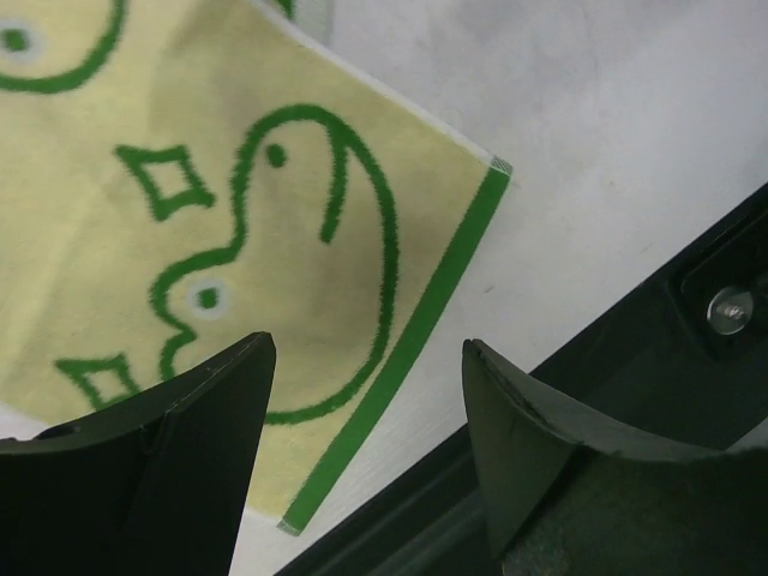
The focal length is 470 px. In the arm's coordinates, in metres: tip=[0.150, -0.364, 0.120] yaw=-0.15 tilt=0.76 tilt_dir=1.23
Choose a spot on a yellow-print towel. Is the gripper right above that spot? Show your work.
Yellow-print towel: pixel (211, 186)
Going straight down, the gripper lands at: (341, 297)
Offset right in the picture ≈ -0.064 m
Offset up in the picture ≈ 0.057 m
Picture right, in the arm's axes = (cos(yaw), sin(yaw)) = (cos(-0.15), sin(-0.15)) = (0.989, -0.149)
Picture up, in the arm's axes = (-sin(yaw), cos(yaw)) = (0.149, 0.989)
Move = offset right · picture right + offset up · picture up = -0.064 · (0.989, -0.149) + 0.057 · (0.149, 0.989) = (-0.055, 0.066) m
Goal = tip + move = (0.150, -0.364) + (-0.055, 0.066) = (0.095, -0.298) m
Length of the move = √((-0.055)² + 0.066²) = 0.086 m
Lined up (within 0.02 m)? 0.086 ≥ 0.02, so no
